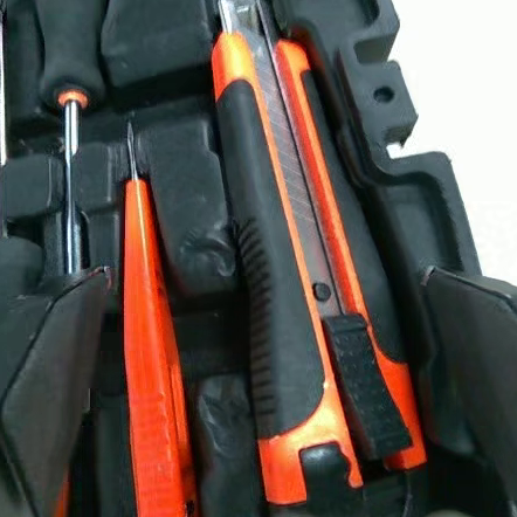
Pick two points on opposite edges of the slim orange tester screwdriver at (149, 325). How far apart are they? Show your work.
Real span: about 1.3 cm
Edges: (123, 328), (173, 323)
Apparent span = sqrt((173 - 123)^2 + (328 - 323)^2) = 50 px
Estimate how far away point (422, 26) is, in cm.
14.8
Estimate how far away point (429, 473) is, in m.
0.101
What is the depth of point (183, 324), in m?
0.122
